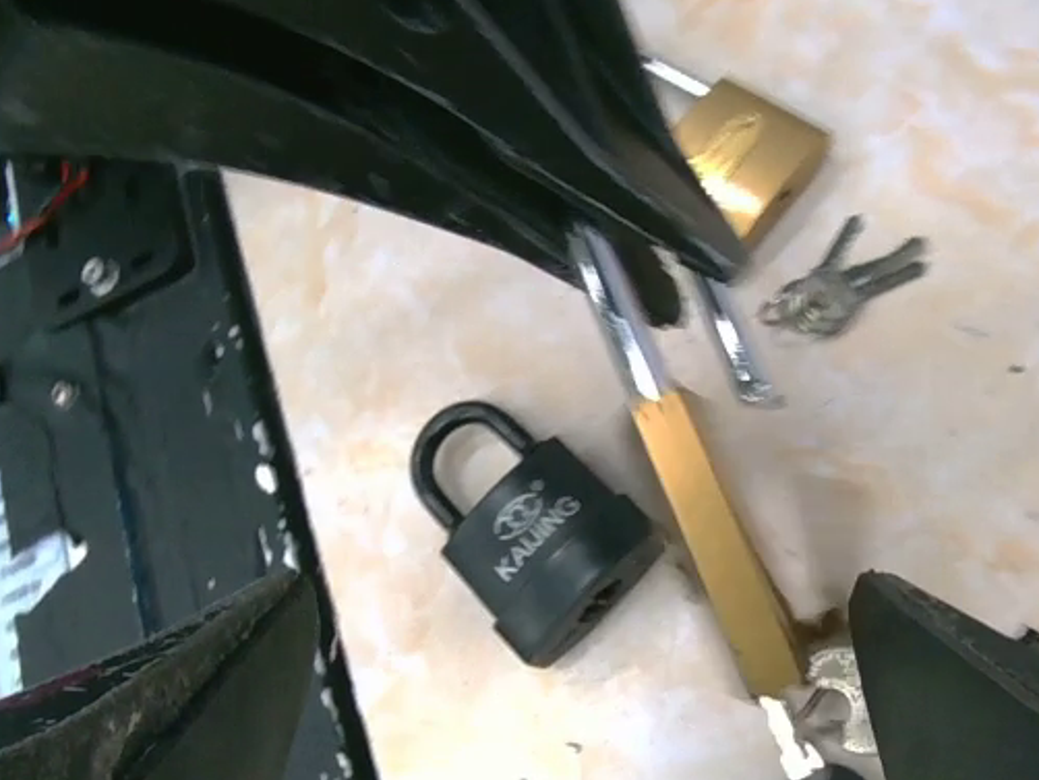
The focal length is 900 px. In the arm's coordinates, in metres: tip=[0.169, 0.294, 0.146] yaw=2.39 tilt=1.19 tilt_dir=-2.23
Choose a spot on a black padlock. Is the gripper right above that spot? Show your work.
Black padlock: at (551, 549)
Going straight down, the gripper lands at: (699, 666)
Error right in the image ≈ -0.040 m
Error up in the image ≈ 0.032 m
Image right, in the arm's axes = (cos(yaw), sin(yaw)) = (cos(2.39), sin(2.39)) = (-0.731, 0.683)
Image up, in the arm's axes = (-sin(yaw), cos(yaw)) = (-0.683, -0.731)
Move = error right · image right + error up · image up = -0.040 · (-0.731, 0.683) + 0.032 · (-0.683, -0.731) = (0.007, -0.051) m
New position = tip + move = (0.169, 0.294) + (0.007, -0.051) = (0.176, 0.243) m
Length of the move = √(0.007² + (-0.051)²) = 0.051 m
Lined up (within 0.02 m)? 0.051 ≥ 0.02, so no
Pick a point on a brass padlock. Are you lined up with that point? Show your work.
Brass padlock: at (752, 145)
Going straight down, the gripper lands at: (699, 666)
Error right in the image ≈ 0.026 m
Error up in the image ≈ 0.164 m
Image right, in the arm's axes = (cos(yaw), sin(yaw)) = (cos(2.39), sin(2.39)) = (-0.731, 0.683)
Image up, in the arm's axes = (-sin(yaw), cos(yaw)) = (-0.683, -0.731)
Move = error right · image right + error up · image up = 0.026 · (-0.731, 0.683) + 0.164 · (-0.683, -0.731) = (-0.131, -0.102) m
New position = tip + move = (0.169, 0.294) + (-0.131, -0.102) = (0.038, 0.192) m
Length of the move = √((-0.131)² + (-0.102)²) = 0.166 m
Lined up (within 0.02 m)? 0.166 ≥ 0.02, so no
